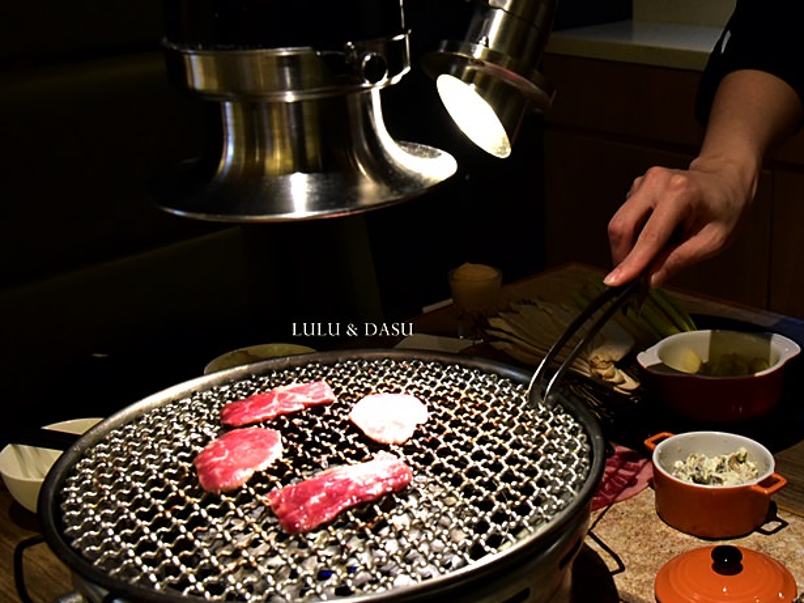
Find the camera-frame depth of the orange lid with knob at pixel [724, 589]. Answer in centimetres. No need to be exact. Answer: I'd estimate 109 centimetres.
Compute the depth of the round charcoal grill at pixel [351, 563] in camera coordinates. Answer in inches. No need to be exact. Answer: Its depth is about 38 inches.
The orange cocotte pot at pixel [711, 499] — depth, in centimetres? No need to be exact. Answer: About 117 centimetres.
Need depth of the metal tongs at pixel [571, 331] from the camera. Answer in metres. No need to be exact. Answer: Approximately 1.13 metres.
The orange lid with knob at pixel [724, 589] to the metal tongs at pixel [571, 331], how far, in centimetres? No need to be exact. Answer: About 20 centimetres, straight-line.
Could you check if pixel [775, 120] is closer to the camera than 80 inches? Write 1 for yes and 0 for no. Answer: 1
